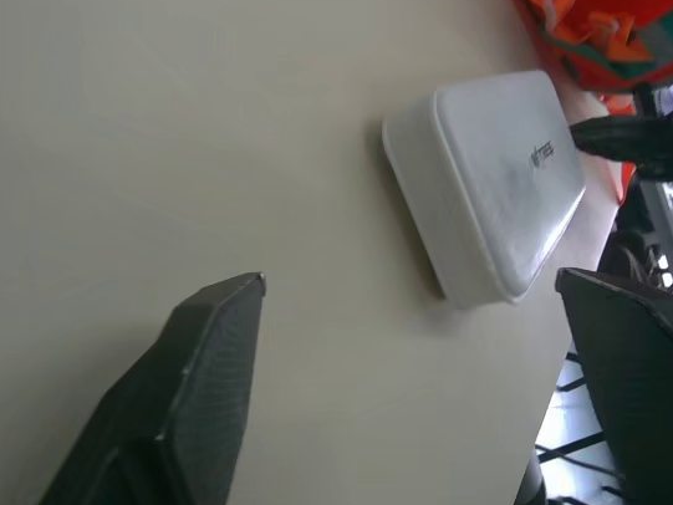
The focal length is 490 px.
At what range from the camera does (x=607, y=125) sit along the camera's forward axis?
0.33 meters

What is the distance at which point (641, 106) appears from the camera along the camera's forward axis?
357 millimetres

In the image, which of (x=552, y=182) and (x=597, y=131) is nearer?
(x=552, y=182)

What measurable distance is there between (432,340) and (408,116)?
7.7 centimetres

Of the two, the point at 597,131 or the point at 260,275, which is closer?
the point at 260,275

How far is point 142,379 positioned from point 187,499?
0.052 feet

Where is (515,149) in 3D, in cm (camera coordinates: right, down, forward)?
(7.0, -4.0, 18.7)

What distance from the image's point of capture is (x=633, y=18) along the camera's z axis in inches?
13.68

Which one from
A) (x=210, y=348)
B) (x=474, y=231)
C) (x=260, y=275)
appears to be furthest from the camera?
(x=474, y=231)

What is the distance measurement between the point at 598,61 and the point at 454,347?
1.045ft

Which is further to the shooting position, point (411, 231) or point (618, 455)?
point (411, 231)

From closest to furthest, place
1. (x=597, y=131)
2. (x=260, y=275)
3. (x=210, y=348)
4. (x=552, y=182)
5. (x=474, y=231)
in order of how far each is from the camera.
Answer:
(x=210, y=348)
(x=260, y=275)
(x=474, y=231)
(x=552, y=182)
(x=597, y=131)

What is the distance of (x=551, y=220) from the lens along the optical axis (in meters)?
0.20

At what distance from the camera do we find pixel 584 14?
0.36 m

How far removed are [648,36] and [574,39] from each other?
0.05 m

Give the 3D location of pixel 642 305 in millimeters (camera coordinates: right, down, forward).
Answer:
(46, 8, 71)

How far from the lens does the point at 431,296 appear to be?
175 mm

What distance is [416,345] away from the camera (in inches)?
6.42

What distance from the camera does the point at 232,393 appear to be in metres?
0.08

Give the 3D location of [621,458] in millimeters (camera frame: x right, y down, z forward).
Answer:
(43, 31, 72)

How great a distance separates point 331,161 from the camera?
0.15 meters

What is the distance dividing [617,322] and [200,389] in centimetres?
6.4

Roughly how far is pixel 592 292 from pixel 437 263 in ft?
0.27
